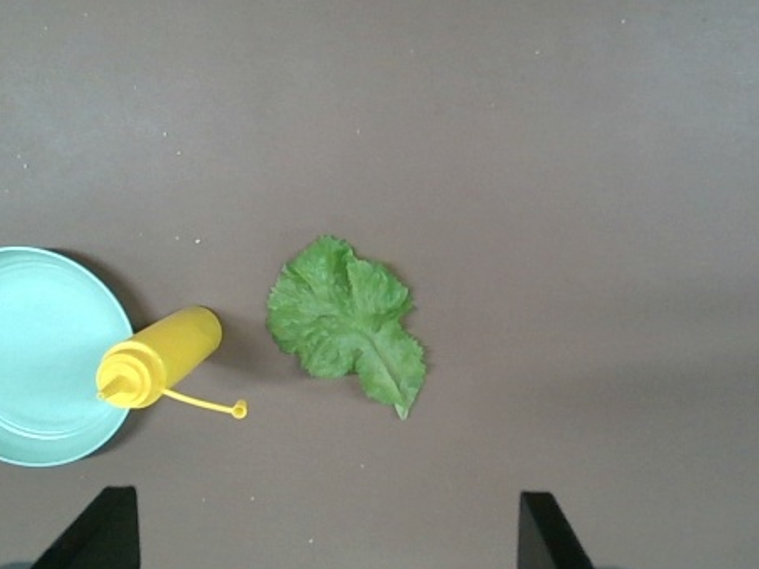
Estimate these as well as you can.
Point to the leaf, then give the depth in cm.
(346, 323), 55.7 centimeters

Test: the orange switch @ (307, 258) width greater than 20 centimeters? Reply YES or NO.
I can't find the orange switch in this picture.

